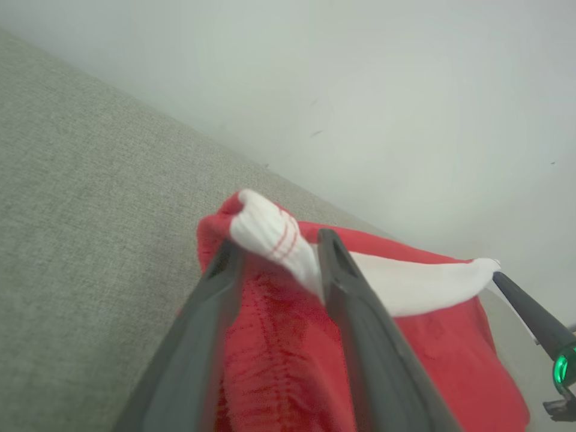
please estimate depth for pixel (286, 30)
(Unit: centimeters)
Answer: 33.0 cm
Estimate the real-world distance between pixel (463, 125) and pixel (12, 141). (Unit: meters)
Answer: 0.498 m
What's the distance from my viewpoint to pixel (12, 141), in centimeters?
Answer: 14.0 cm
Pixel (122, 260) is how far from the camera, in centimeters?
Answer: 13.7 cm
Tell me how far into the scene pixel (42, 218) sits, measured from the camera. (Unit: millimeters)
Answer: 126 mm
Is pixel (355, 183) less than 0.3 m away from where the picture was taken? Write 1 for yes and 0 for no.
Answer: 0
